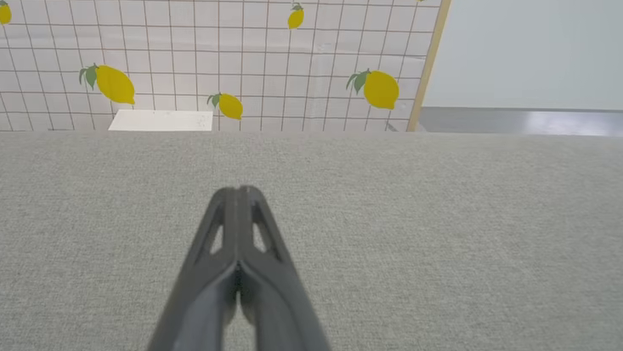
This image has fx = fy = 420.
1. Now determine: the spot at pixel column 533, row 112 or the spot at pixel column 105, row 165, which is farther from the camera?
spot at pixel column 533, row 112
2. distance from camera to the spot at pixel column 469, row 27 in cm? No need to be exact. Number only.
110
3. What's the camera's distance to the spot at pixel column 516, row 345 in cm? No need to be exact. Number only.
25
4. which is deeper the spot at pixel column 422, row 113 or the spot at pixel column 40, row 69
spot at pixel column 422, row 113
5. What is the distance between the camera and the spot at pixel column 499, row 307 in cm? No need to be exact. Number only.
27
